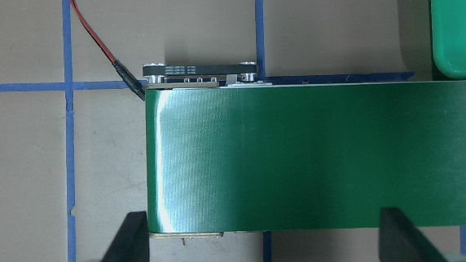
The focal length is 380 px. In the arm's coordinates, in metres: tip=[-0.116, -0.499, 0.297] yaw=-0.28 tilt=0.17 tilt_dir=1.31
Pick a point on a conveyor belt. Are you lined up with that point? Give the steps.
Conveyor belt: at (309, 154)
Where the gripper would land: (246, 149)
Offset right in the picture ≈ 0.066 m
Offset up in the picture ≈ -0.007 m
Picture right, in the arm's axes = (cos(yaw), sin(yaw)) = (cos(-0.28), sin(-0.28)) = (0.961, -0.276)
Picture up, in the arm's axes = (-sin(yaw), cos(yaw)) = (0.276, 0.961)
Move = offset right × picture right + offset up × picture up = 0.066 × (0.961, -0.276) + (-0.007) × (0.276, 0.961) = (0.061, -0.025) m
Goal = tip + move = (-0.116, -0.499) + (0.061, -0.025) = (-0.055, -0.524) m
Length of the move = √(0.061² + (-0.025)²) = 0.066 m
Lined up (within 0.02 m)? 0.066 ≥ 0.02, so no
